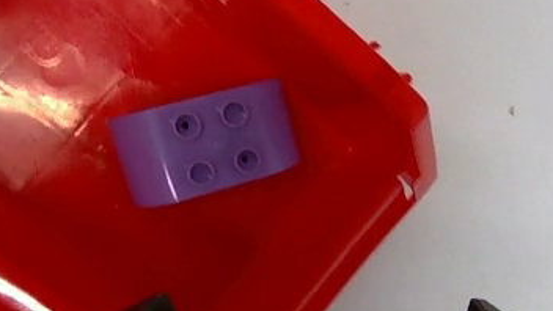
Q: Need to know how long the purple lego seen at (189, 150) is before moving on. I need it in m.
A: 0.058 metres
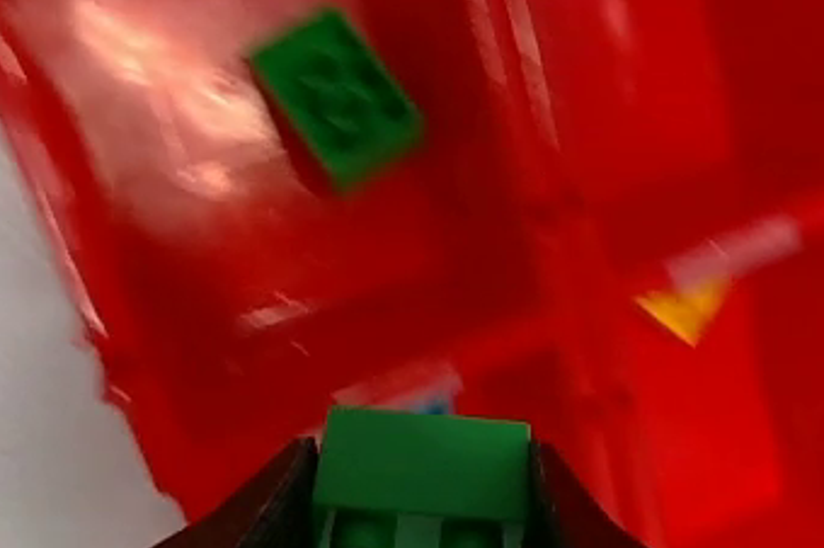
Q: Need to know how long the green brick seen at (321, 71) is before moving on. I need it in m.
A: 0.049 metres
